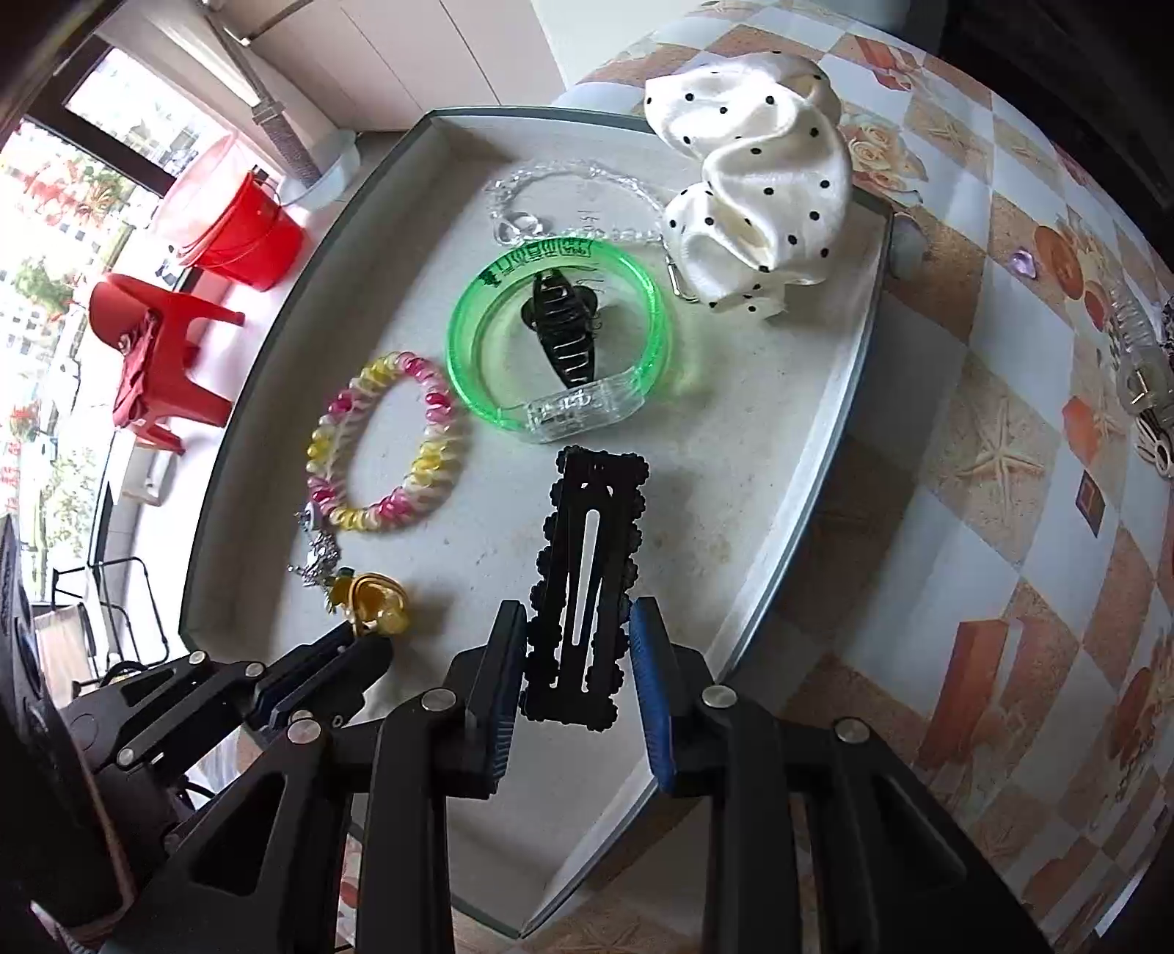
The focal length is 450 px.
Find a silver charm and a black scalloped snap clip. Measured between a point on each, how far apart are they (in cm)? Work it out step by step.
Silver charm: at (316, 557), depth ~ 16.7 cm
Black scalloped snap clip: at (591, 557), depth ~ 13.2 cm
Difference in the image plane ~ 11.3 cm
Depth difference = 16.7 - 13.2 = 3.5 cm
Distance = sqrt(difference in the image plane**2 + depth difference**2) = sqrt(11.3**2 + 3.5**2) = 11.8 cm
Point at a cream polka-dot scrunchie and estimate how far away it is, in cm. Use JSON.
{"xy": [756, 153], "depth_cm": 7.7}
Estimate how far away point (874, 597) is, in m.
0.12
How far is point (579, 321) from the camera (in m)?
0.14
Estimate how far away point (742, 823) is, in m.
0.05
